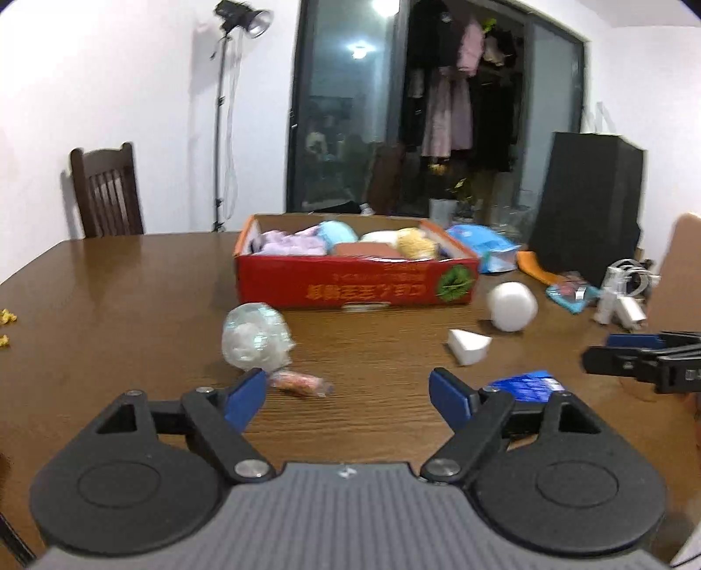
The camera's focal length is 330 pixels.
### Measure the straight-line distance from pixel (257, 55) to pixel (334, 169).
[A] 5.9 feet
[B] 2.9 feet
[B]

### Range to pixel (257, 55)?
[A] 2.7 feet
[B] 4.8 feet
[B]

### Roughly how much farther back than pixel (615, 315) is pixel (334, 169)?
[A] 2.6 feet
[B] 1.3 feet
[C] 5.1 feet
[C]

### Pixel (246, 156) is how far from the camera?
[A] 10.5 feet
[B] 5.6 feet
[B]

